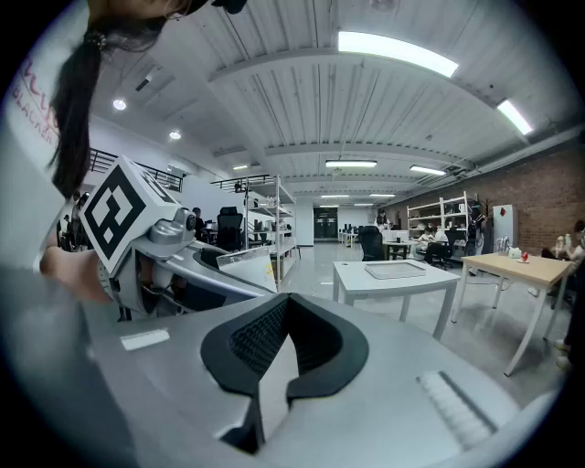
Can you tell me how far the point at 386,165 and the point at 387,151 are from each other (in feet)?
3.995

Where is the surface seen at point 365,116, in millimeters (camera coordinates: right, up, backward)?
(1126, 1783, -1627)

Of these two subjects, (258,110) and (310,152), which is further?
(310,152)

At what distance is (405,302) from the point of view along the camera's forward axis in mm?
974

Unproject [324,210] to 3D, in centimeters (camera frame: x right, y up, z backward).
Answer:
(131.8, 83.9, -549.9)

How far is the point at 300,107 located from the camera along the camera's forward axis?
1595 millimetres

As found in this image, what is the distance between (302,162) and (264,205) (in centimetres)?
196.5

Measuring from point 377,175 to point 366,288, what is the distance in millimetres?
4696

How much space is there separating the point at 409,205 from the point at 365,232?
443.7 cm

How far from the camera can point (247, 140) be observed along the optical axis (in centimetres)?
207.1

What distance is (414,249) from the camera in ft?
9.777

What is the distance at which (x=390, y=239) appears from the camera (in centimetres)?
252.0

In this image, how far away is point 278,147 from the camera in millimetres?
2643

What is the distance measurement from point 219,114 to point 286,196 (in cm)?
198.0

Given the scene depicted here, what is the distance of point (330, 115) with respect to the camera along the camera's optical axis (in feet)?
5.679

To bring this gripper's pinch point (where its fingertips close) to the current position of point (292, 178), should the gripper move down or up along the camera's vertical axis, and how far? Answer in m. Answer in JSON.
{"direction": "up", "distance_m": 1.812}

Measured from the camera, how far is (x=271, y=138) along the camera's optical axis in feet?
7.771

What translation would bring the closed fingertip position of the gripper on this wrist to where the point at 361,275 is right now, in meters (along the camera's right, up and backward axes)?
(0.434, -0.222, -0.675)

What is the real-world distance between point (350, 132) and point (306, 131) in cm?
79.7

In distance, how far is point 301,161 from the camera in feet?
11.066

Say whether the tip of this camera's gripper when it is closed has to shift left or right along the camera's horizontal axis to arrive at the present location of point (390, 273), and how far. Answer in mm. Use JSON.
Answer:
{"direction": "right", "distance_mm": 602}

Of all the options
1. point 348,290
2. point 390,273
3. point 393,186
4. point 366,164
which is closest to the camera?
point 348,290

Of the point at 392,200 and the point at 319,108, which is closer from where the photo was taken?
the point at 319,108

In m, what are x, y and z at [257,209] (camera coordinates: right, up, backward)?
(-0.600, 0.366, -2.292)

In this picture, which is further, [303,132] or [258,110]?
[303,132]

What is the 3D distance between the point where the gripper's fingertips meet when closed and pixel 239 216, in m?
2.477

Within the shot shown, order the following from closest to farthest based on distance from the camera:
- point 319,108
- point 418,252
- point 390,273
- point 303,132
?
point 390,273
point 319,108
point 303,132
point 418,252
